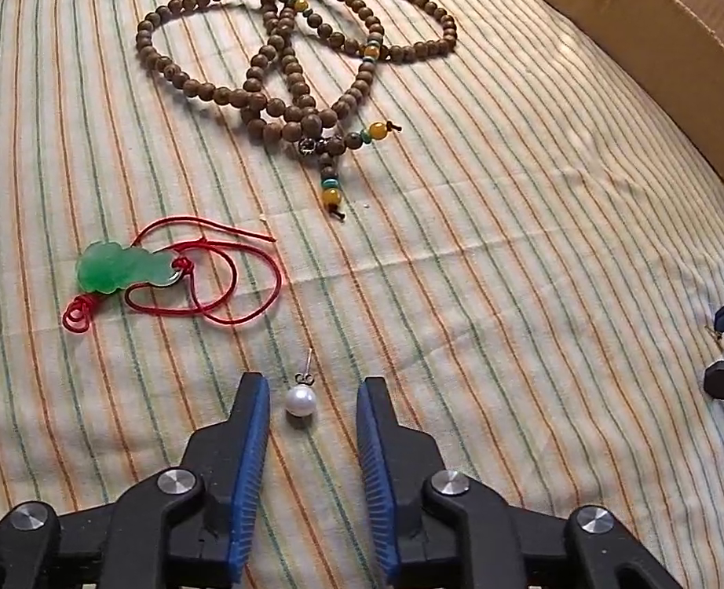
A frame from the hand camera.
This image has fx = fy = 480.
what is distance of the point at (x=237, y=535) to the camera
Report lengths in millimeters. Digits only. 71
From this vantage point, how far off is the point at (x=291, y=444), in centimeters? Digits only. 11.9
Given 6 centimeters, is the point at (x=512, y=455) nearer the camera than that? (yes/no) no
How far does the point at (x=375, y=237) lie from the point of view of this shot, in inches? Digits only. 5.9
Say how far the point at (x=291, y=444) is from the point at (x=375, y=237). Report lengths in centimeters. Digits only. 6.7
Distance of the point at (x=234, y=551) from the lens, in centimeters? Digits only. 6.8
